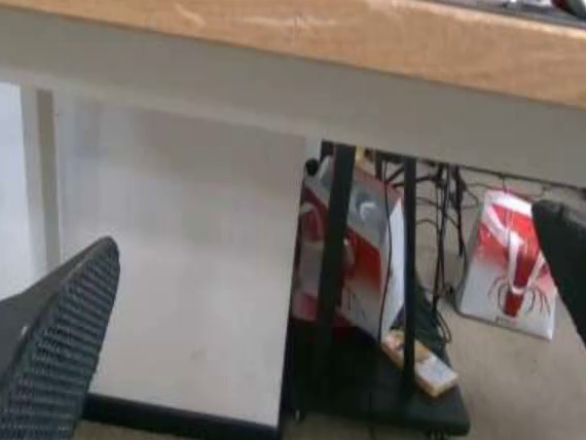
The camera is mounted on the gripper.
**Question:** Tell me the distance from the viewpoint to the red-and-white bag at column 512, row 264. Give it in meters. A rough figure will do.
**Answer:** 1.50

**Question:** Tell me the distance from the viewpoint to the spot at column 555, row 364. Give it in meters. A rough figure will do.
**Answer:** 1.45

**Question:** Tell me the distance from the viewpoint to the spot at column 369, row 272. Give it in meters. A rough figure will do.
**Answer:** 1.12

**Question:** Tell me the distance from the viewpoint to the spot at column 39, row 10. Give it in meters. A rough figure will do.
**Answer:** 0.18

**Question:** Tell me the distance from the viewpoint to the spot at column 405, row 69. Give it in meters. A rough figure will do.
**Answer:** 0.19

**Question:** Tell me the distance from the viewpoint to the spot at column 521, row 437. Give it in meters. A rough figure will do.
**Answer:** 1.20

